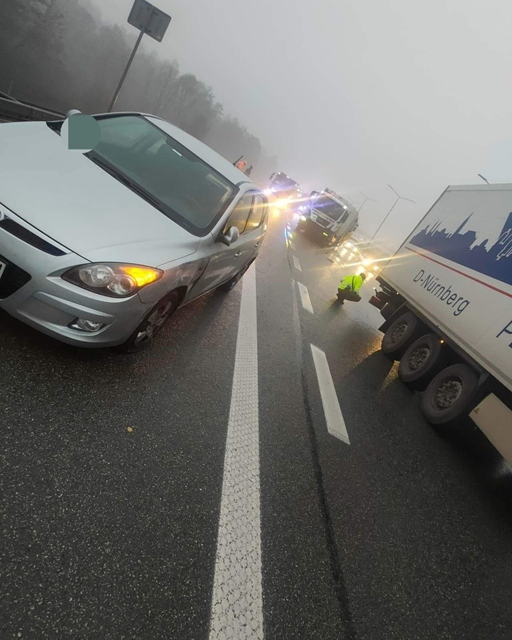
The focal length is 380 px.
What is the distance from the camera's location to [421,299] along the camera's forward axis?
6.88m

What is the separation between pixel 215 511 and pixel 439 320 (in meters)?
4.90

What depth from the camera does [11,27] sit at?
169 feet

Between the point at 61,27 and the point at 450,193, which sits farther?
the point at 61,27

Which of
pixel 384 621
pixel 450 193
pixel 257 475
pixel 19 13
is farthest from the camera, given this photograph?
pixel 19 13

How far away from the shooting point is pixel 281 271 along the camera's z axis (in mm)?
9820

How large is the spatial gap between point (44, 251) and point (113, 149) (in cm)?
179

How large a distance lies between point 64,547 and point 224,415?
5.53ft

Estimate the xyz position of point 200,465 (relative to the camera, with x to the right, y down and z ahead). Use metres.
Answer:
(-0.40, 1.04, 2.72)

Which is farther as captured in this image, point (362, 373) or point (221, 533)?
point (362, 373)

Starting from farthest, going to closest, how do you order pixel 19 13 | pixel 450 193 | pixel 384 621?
pixel 19 13
pixel 450 193
pixel 384 621

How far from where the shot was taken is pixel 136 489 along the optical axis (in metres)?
2.32

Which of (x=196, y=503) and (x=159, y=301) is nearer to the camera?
(x=196, y=503)

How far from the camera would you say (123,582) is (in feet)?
5.96

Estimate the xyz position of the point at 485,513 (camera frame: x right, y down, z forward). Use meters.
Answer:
(2.33, 1.96, 3.86)

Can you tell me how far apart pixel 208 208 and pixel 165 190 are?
0.44 metres

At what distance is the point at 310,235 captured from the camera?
19.8 metres

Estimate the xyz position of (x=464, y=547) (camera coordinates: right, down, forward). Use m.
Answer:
(1.78, 1.94, 3.24)

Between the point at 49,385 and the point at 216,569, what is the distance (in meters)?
1.67

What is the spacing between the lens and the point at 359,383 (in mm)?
5543

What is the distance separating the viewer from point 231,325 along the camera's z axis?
17.3 feet

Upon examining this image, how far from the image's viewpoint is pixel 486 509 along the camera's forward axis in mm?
3932

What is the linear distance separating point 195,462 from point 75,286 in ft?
4.87
